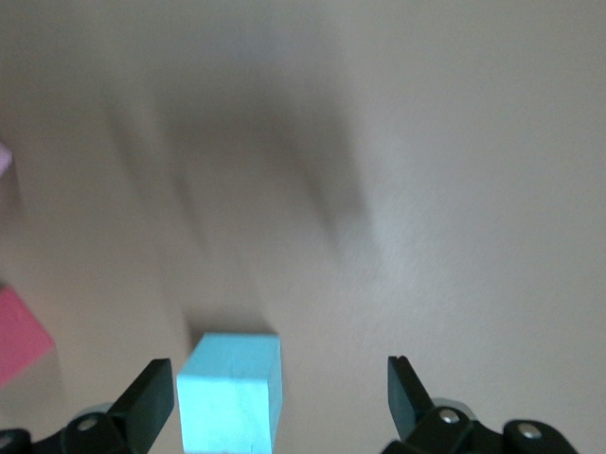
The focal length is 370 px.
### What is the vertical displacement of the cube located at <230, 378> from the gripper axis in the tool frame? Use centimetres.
4.5 cm down

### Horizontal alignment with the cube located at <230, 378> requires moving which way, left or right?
Left

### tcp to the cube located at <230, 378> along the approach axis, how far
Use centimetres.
6.7 cm

